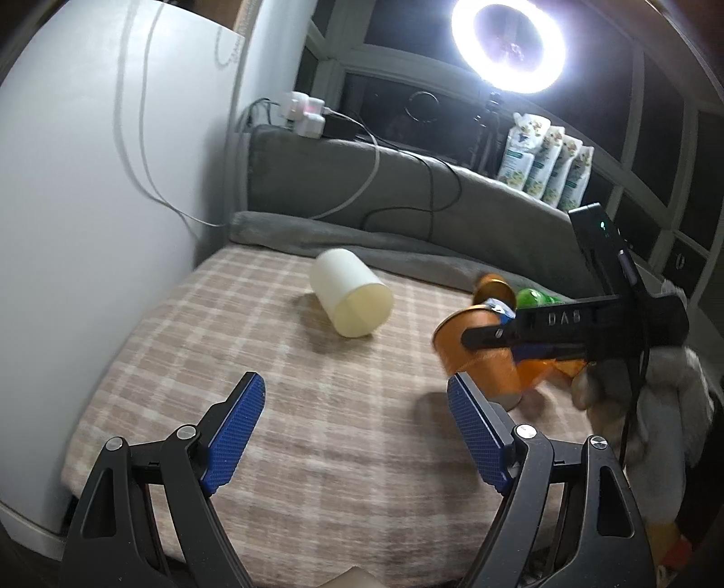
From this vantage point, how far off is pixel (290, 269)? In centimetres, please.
Approx. 41.3 centimeters.
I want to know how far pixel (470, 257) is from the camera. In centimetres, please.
Approx. 48.9 centimeters.
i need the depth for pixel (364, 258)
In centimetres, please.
Approx. 46.0 centimeters.
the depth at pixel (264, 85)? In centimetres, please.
Approx. 43.5 centimeters.
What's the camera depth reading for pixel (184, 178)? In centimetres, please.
Approx. 33.8 centimeters.
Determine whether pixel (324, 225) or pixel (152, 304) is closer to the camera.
Pixel (152, 304).
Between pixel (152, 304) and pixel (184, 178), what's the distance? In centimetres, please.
Approx. 19.6 centimeters.
